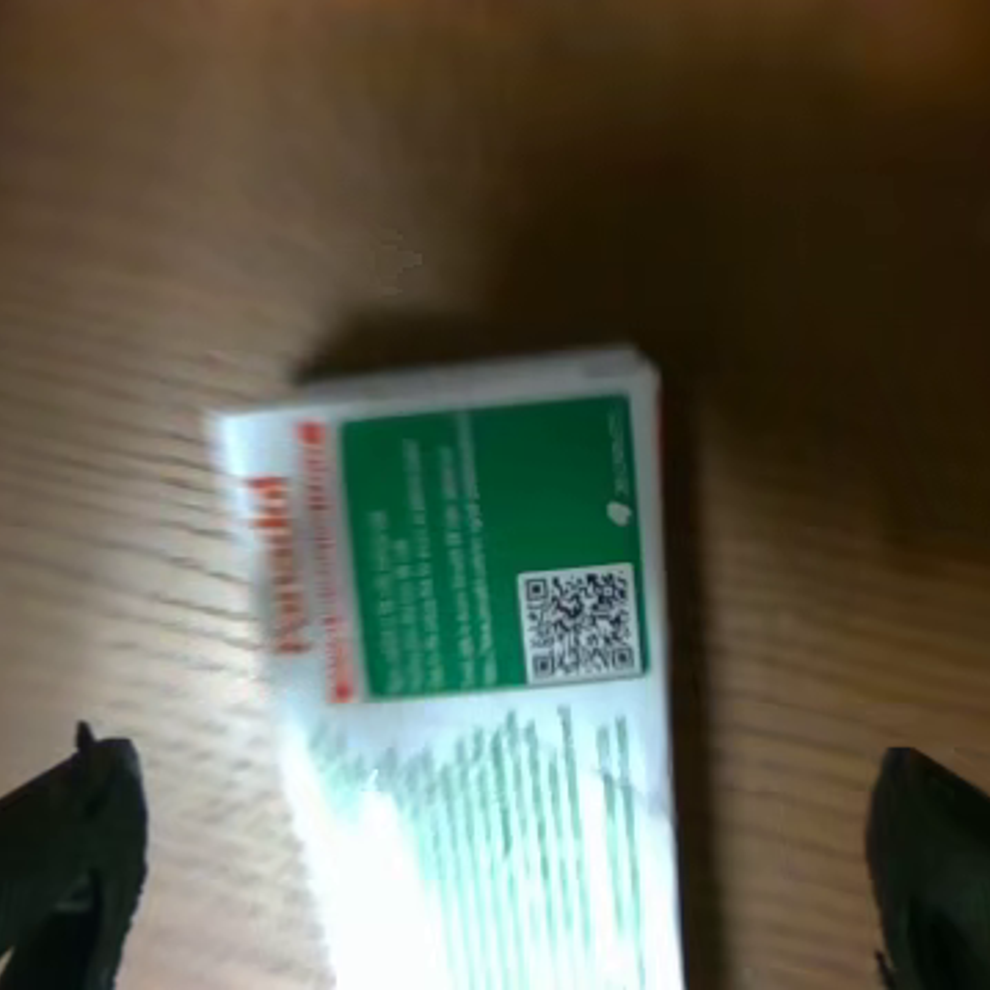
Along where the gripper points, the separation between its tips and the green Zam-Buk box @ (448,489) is 2.1 cm.
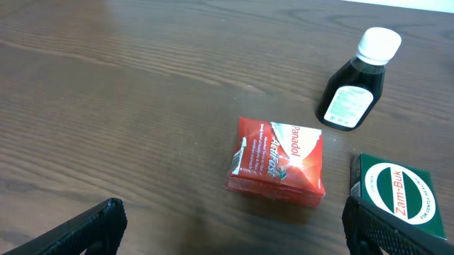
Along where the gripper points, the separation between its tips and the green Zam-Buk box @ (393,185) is 8.7 cm.
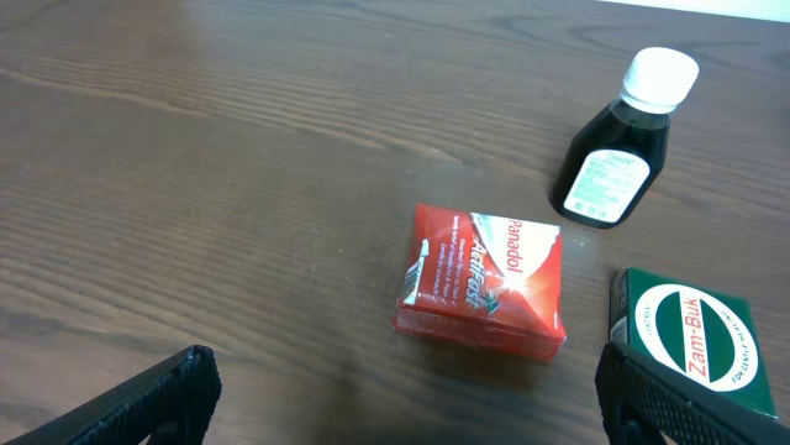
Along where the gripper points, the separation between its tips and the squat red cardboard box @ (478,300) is 9.2 cm.
